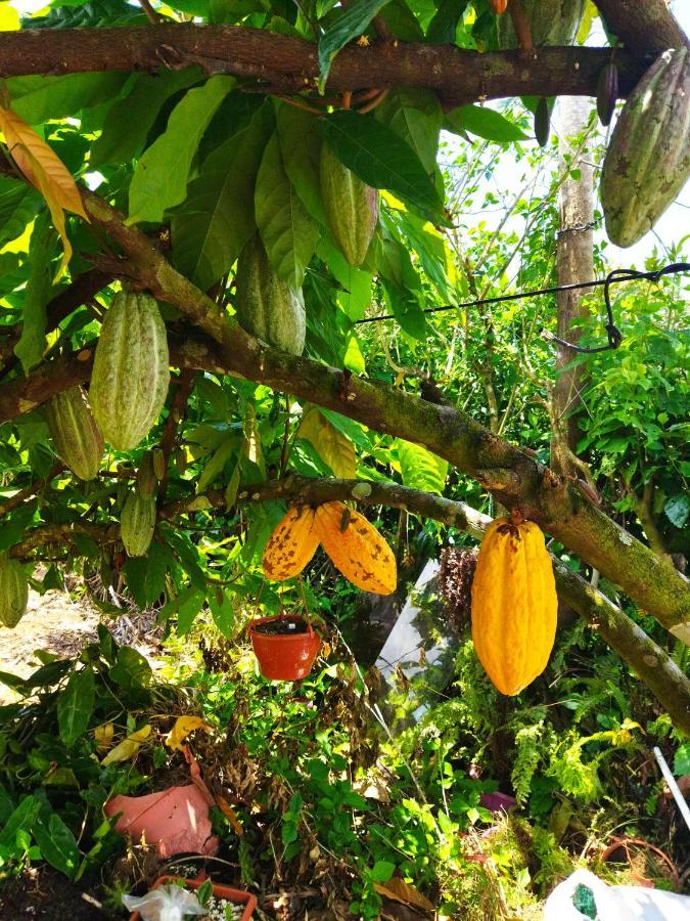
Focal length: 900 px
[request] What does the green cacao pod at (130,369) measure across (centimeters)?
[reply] 8.2 cm
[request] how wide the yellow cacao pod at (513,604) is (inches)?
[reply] 3.7 in
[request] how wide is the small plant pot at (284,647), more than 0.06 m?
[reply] Yes
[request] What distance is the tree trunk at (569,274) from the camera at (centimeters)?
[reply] 301.8 cm
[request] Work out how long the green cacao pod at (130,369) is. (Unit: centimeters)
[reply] 16.8 cm
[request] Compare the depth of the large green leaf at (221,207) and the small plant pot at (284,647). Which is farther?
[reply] The small plant pot
